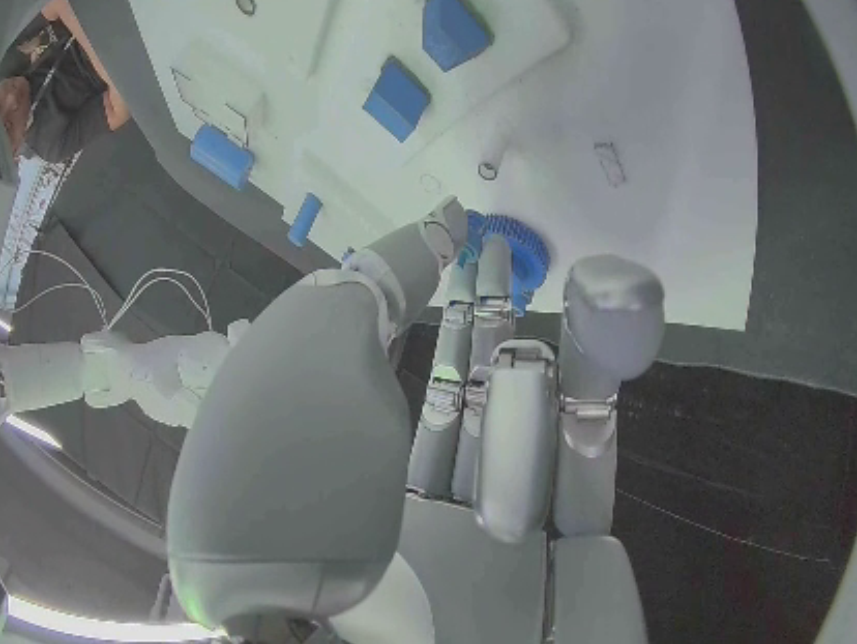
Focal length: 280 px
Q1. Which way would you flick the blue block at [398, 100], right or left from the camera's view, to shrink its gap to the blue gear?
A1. Right

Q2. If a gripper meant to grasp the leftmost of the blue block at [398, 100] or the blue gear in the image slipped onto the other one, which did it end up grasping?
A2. The blue gear

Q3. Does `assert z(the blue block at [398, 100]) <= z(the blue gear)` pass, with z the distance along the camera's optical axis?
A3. Yes

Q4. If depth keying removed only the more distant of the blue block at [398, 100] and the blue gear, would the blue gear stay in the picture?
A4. No

